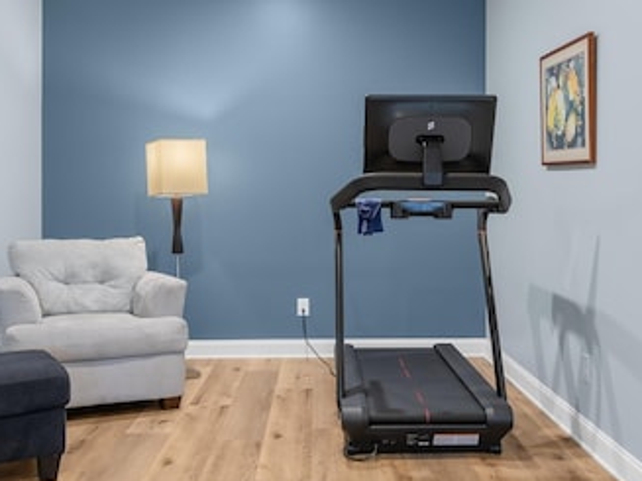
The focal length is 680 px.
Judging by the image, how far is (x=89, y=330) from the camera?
3.49 m

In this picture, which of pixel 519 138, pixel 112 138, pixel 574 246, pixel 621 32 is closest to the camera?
pixel 621 32

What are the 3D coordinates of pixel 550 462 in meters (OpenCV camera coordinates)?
(0.99, 0.94, 2.94)

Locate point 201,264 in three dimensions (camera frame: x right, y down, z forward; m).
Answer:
(-0.84, 0.16, 4.82)

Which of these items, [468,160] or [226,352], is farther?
[226,352]

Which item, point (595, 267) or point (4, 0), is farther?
point (4, 0)

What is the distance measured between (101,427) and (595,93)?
9.32 feet

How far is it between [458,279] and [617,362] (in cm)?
215

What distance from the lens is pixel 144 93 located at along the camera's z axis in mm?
4754

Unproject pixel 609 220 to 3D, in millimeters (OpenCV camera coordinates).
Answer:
(1212, -86, 2813)

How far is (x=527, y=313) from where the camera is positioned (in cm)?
392

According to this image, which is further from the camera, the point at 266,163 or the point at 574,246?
the point at 266,163

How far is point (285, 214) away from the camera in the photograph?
482cm

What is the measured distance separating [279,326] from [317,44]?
6.67 feet

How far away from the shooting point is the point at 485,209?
128 inches

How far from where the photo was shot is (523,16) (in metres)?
3.93

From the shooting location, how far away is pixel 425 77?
4.76m

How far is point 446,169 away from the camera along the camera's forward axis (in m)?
3.09

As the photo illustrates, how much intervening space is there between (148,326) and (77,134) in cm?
188

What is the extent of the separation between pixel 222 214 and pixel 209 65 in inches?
41.8

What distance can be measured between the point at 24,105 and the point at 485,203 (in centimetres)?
312

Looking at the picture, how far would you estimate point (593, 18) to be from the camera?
2919 millimetres

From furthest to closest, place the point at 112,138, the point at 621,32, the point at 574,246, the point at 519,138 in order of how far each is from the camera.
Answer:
the point at 112,138 → the point at 519,138 → the point at 574,246 → the point at 621,32
